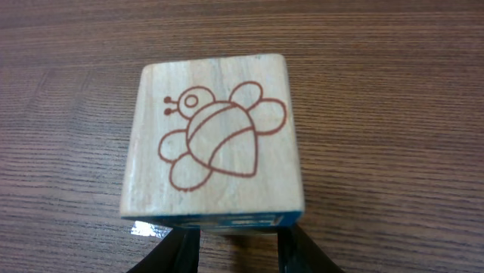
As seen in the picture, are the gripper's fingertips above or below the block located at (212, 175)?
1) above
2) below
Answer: 2)
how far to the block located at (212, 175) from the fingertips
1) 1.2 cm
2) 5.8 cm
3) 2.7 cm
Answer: 2)
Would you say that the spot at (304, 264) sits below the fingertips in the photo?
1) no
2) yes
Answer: 2)
